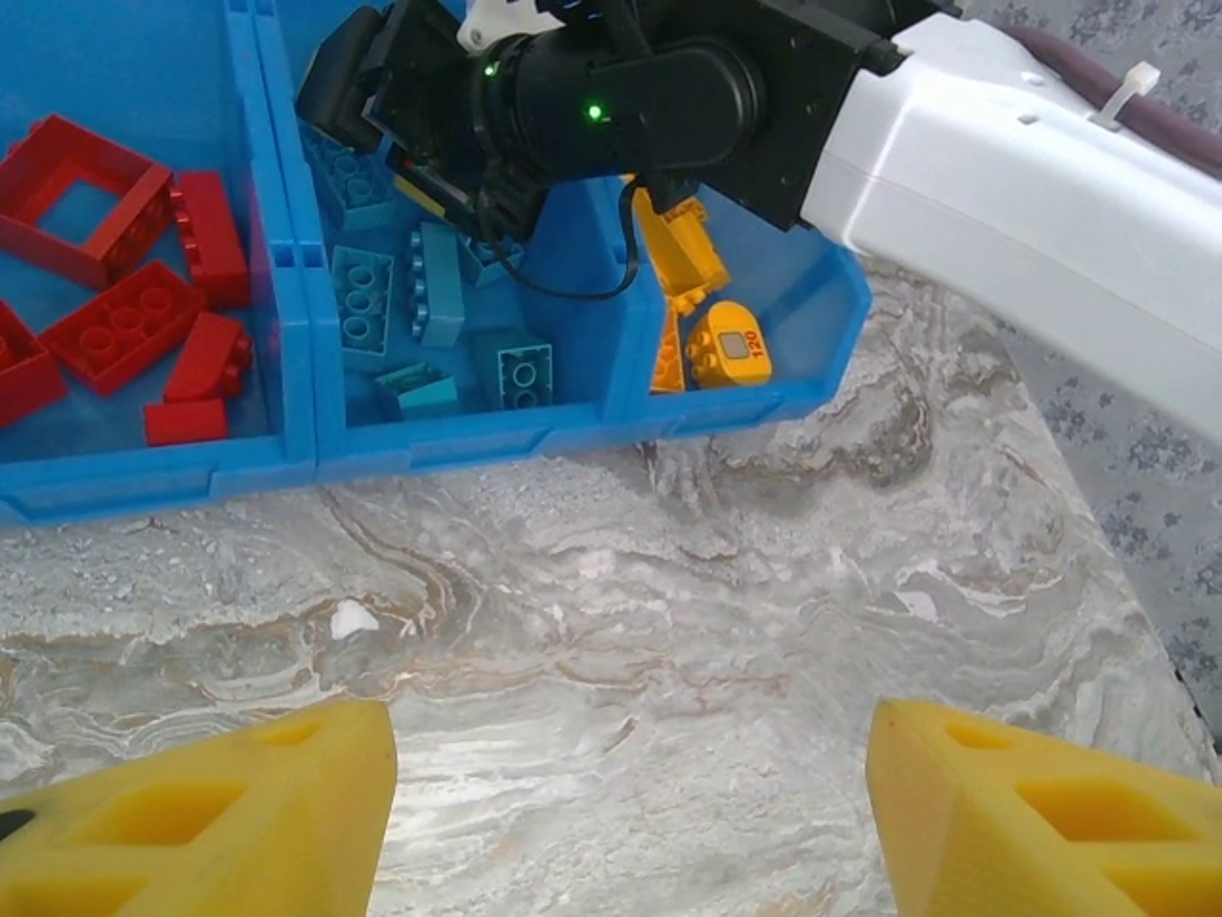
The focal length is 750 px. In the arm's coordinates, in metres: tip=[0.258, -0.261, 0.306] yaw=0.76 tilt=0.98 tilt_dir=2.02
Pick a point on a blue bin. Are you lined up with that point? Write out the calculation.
Blue bin: at (163, 77)
Going straight down, the gripper lands at: (362, 810)
Error right in the image ≈ -0.154 m
Error up in the image ≈ 0.333 m
Image right, in the arm's axes = (cos(yaw), sin(yaw)) = (cos(0.76), sin(0.76)) = (0.725, 0.689)
Image up, in the arm's axes = (-sin(yaw), cos(yaw)) = (-0.689, 0.725)
Move = error right × image right + error up × image up = -0.154 × (0.725, 0.689) + 0.333 × (-0.689, 0.725) = (-0.341, 0.135) m
Target = tip + move = (0.258, -0.261) + (-0.341, 0.135) = (-0.083, -0.126) m
Distance to move = √((-0.341)² + 0.135²) = 0.367 m
Lined up (within 0.02 m)? 0.367 ≥ 0.02, so no
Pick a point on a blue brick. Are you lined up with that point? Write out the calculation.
Blue brick: at (363, 276)
Going straight down, the gripper lands at: (362, 810)
Error right in the image ≈ -0.041 m
Error up in the image ≈ 0.261 m
Image right, in the arm's axes = (cos(yaw), sin(yaw)) = (cos(0.76), sin(0.76)) = (0.725, 0.689)
Image up, in the arm's axes = (-sin(yaw), cos(yaw)) = (-0.689, 0.725)
Move = error right × image right + error up × image up = -0.041 × (0.725, 0.689) + 0.261 × (-0.689, 0.725) = (-0.210, 0.161) m
Target = tip + move = (0.258, -0.261) + (-0.210, 0.161) = (0.048, -0.100) m
Distance to move = √((-0.210)² + 0.161²) = 0.265 m
Lined up (within 0.02 m)? 0.265 ≥ 0.02, so no
